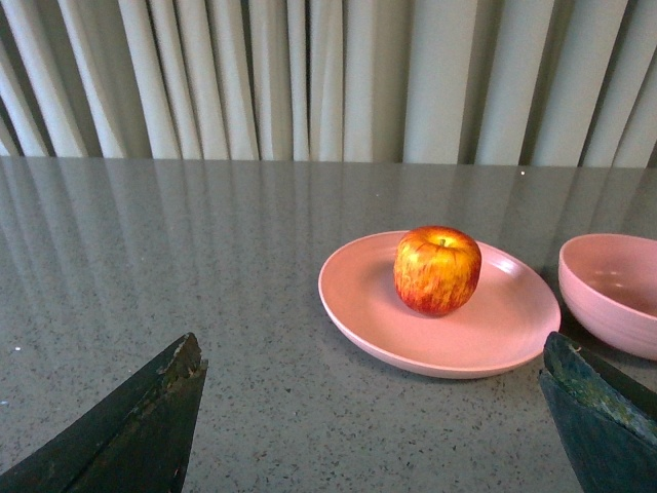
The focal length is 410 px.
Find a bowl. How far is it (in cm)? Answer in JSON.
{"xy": [608, 271], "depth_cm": 36.8}
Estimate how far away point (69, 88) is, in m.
0.677
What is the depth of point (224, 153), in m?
0.716
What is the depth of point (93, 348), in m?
0.309
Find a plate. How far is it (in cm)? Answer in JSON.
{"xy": [498, 331], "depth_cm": 32.6}
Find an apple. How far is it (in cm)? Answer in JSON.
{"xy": [436, 269], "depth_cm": 30.6}
